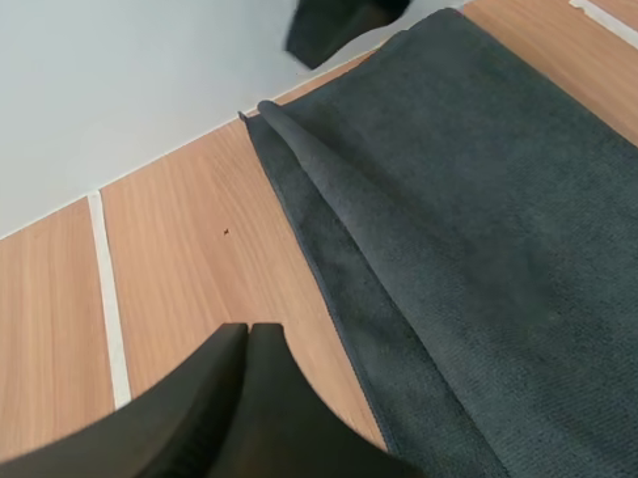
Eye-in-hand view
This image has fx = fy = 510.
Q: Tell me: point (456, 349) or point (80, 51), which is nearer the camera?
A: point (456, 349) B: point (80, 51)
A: A
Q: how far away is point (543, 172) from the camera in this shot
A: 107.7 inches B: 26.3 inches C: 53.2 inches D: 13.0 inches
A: D
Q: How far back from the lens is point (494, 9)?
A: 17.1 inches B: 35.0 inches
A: A
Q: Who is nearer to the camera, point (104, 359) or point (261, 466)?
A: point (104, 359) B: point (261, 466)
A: B
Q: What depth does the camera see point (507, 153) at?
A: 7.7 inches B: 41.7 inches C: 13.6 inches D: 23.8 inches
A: C
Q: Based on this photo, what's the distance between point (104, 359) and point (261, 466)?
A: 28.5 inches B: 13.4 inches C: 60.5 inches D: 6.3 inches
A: B
